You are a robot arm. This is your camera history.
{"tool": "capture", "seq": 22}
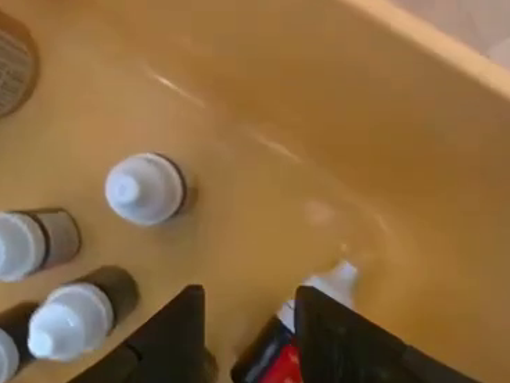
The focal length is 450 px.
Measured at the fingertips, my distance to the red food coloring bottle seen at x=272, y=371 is 3 cm.
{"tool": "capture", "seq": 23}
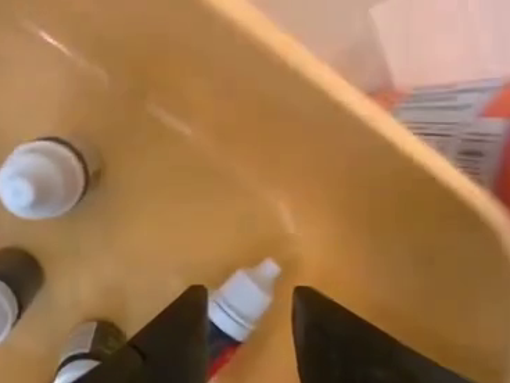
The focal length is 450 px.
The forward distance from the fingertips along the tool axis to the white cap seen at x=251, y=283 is 3 cm.
